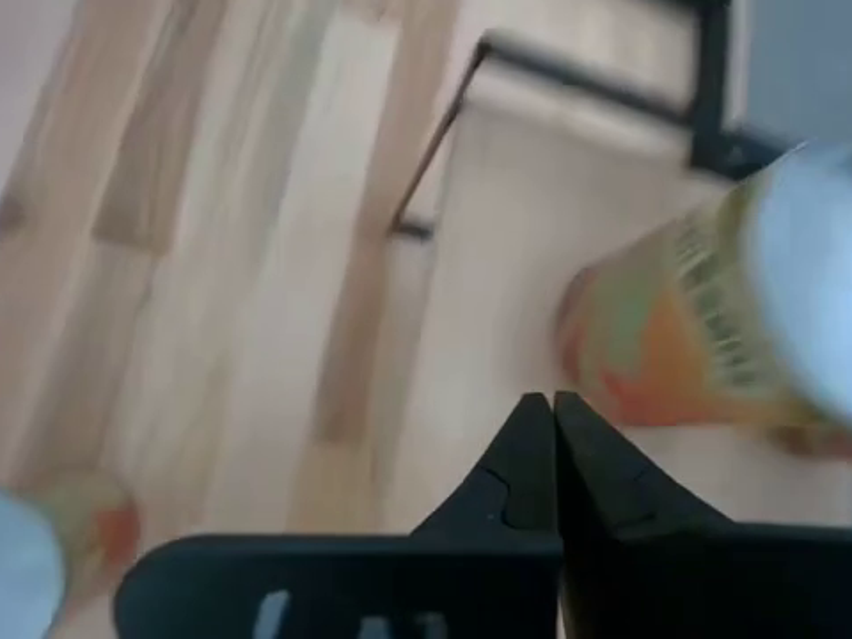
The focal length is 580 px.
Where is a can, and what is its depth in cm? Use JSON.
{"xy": [732, 325], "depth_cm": 12.6}
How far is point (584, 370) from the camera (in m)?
0.195
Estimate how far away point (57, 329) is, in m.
0.290
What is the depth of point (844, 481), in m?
0.233
